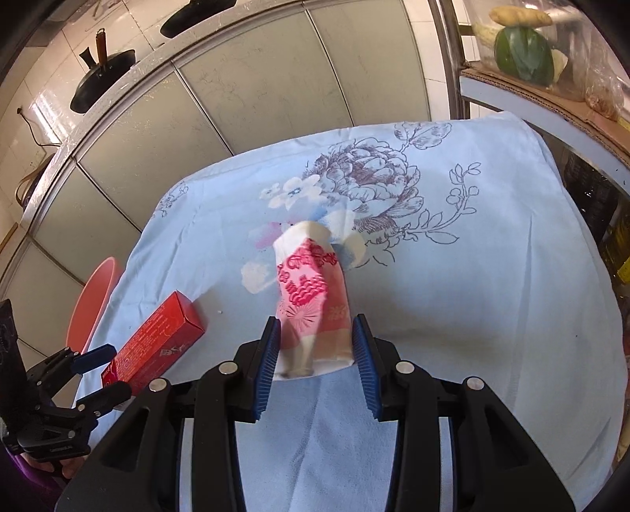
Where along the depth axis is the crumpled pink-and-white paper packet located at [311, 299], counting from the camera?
4.4 inches
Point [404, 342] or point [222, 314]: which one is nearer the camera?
point [404, 342]
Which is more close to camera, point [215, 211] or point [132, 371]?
point [132, 371]
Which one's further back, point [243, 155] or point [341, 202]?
point [243, 155]
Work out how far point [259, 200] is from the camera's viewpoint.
9.3 inches
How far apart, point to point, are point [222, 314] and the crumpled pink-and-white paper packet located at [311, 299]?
3.7 inches
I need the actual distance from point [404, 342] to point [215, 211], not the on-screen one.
9.3 inches
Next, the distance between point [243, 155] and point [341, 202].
7.1 inches
